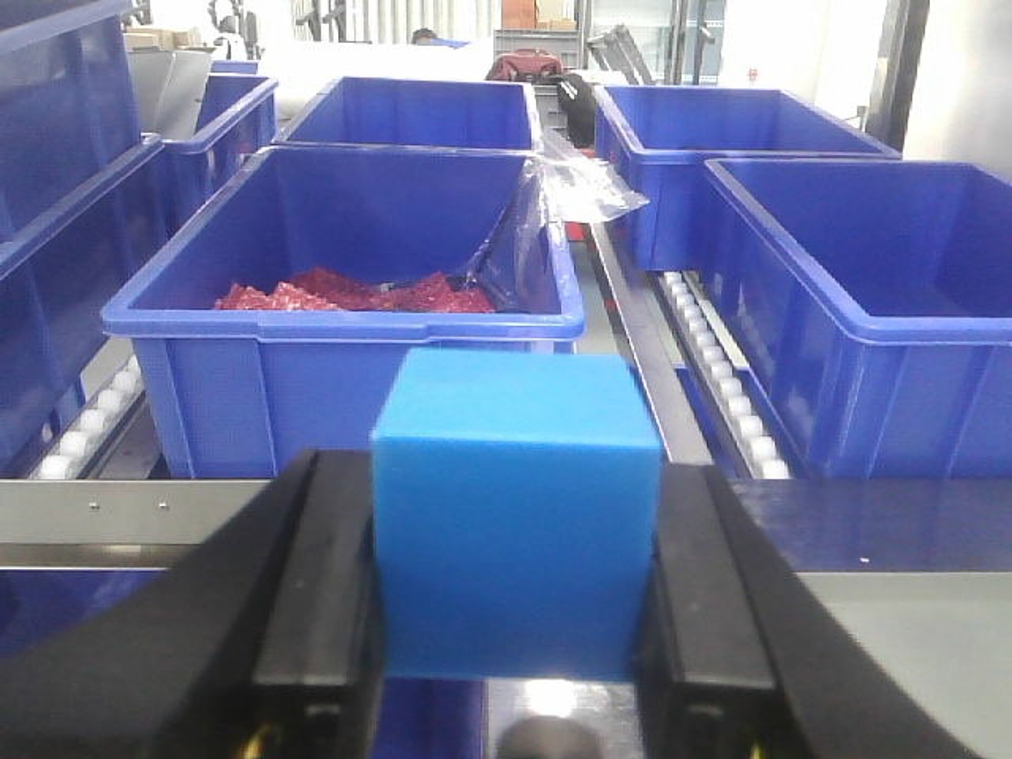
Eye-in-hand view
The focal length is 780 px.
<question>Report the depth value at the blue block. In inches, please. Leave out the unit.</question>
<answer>3.6</answer>
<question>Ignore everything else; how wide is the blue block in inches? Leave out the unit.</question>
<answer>1.3</answer>
